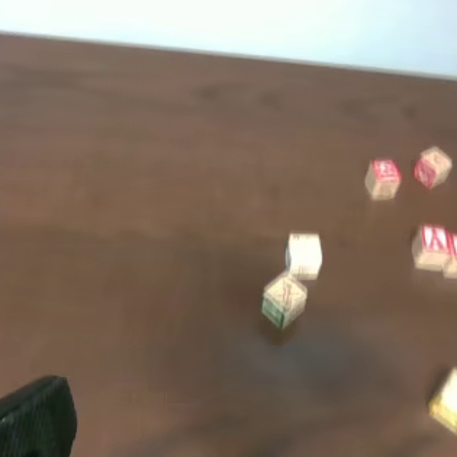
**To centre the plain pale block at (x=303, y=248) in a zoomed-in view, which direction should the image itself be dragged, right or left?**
left

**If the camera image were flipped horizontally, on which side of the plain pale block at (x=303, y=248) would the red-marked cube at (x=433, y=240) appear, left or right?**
left

